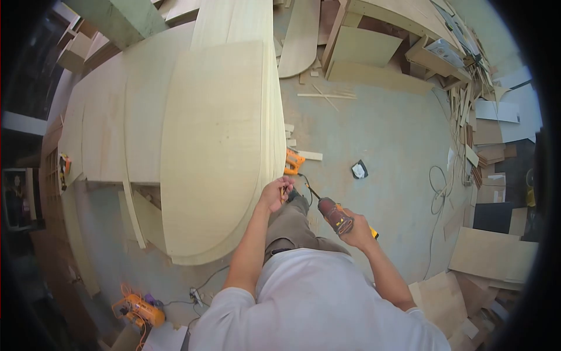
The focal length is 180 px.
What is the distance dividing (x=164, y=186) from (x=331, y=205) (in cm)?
80.2

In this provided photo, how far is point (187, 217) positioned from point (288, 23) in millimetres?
1941

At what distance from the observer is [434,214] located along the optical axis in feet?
4.489

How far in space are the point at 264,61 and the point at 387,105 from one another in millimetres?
1253

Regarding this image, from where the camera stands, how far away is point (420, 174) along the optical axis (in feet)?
4.566

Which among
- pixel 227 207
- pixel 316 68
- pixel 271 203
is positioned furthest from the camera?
pixel 316 68

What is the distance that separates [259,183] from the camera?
809 millimetres

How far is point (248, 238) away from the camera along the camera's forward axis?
475 mm

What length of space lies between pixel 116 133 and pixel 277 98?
3.913 ft

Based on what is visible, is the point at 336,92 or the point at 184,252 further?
the point at 336,92

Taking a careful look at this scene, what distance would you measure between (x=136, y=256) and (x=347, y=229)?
2.130m

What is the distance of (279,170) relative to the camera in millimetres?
833

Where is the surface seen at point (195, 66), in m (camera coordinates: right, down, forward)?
(-0.444, -0.615, 0.837)

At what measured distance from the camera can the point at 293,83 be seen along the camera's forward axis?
1371mm

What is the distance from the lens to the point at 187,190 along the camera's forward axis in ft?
2.628

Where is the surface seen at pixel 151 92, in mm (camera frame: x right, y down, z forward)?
(-744, -497, 840)

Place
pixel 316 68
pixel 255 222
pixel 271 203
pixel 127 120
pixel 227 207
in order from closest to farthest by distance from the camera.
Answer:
1. pixel 255 222
2. pixel 271 203
3. pixel 227 207
4. pixel 127 120
5. pixel 316 68

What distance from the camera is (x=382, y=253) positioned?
0.376m

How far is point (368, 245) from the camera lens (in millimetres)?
394

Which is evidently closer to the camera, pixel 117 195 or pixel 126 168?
pixel 126 168

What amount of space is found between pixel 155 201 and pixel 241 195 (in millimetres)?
1070

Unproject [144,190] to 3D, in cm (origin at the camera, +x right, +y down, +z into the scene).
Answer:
(-121.2, 15.7, 137.4)
